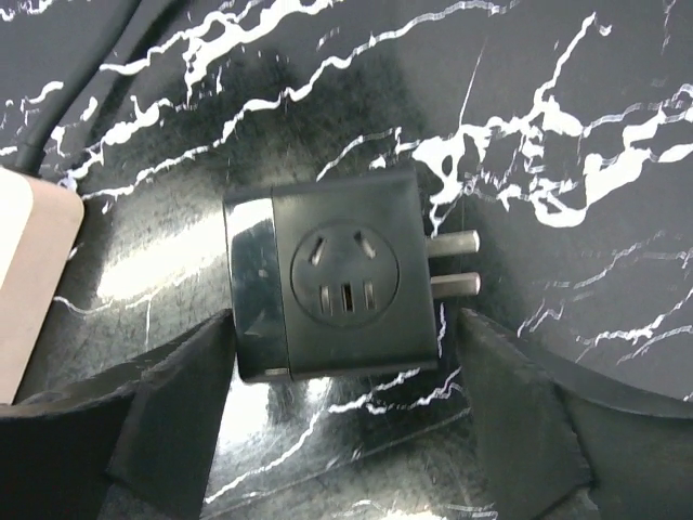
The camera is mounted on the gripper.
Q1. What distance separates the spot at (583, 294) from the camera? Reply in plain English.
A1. The spot at (583, 294) has a depth from the camera of 172 millimeters.

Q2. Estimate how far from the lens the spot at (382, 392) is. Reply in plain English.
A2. The distance from the camera to the spot at (382, 392) is 176 millimeters.

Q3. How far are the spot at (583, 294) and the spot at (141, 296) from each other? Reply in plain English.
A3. The segment joining the spot at (583, 294) and the spot at (141, 296) has a length of 189 millimeters.

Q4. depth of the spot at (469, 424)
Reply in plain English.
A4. The spot at (469, 424) is at a depth of 173 millimeters.

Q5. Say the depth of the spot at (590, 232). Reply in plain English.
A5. From where the picture was taken, the spot at (590, 232) is about 173 millimeters away.

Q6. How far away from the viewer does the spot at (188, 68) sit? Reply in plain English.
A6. The spot at (188, 68) sits 193 millimeters from the camera.

